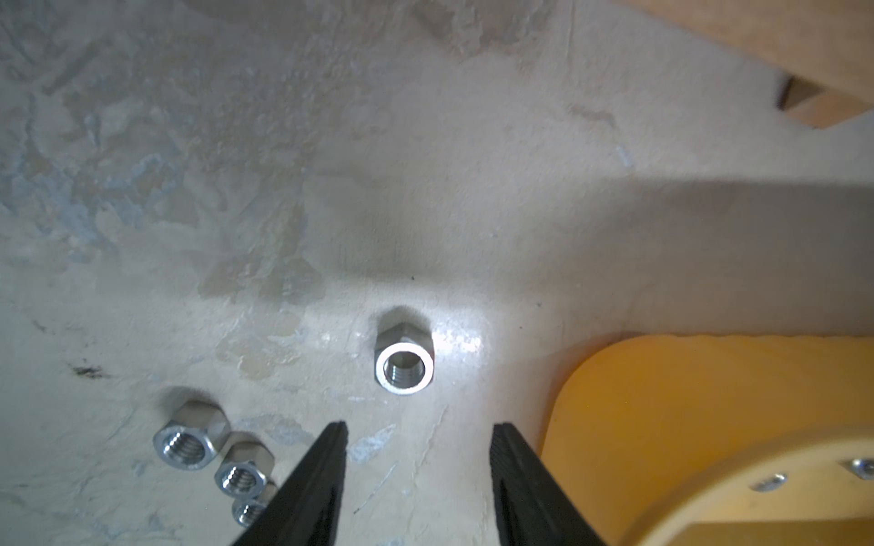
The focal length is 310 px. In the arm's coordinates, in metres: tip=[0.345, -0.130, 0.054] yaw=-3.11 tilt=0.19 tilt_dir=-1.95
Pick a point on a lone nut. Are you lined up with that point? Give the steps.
Lone nut: pixel (405, 368)
Going straight down, the gripper lands at: (418, 376)
Offset right in the picture: about -0.005 m
Offset up in the picture: about -0.001 m
Picture right, in the arm's axes = (cos(yaw), sin(yaw)) = (cos(-3.11), sin(-3.11)) = (-1.000, -0.032)
Picture up, in the arm's axes = (-sin(yaw), cos(yaw)) = (0.032, -1.000)
Move = offset right * picture right + offset up * picture up = -0.005 * (-1.000, -0.032) + (-0.001) * (0.032, -1.000) = (0.005, 0.001) m
New position = tip + move = (0.345, -0.130) + (0.005, 0.001) = (0.350, -0.129) m
Length of the move = sqrt(0.005^2 + 0.001^2) = 0.005 m
Lined up (within 0.02 m)? 0.005 < 0.02, so yes
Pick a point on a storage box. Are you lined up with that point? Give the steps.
Storage box: pixel (663, 401)
Going straight down, the gripper lands at: (418, 376)
Offset right in the picture: about 0.076 m
Offset up in the picture: about 0.009 m, after correcting for the viewing angle (in raw pixels, the point is below the landing spot)
Picture right, in the arm's axes = (cos(yaw), sin(yaw)) = (cos(-3.11), sin(-3.11)) = (-1.000, -0.032)
Picture up, in the arm's axes = (-sin(yaw), cos(yaw)) = (0.032, -1.000)
Move = offset right * picture right + offset up * picture up = 0.076 * (-1.000, -0.032) + 0.009 * (0.032, -1.000) = (-0.076, -0.011) m
New position = tip + move = (0.345, -0.130) + (-0.076, -0.011) = (0.269, -0.141) m
Length of the move = sqrt((-0.076)^2 + (-0.011)^2) = 0.077 m
Lined up (within 0.02 m)? 0.077 >= 0.02, so no
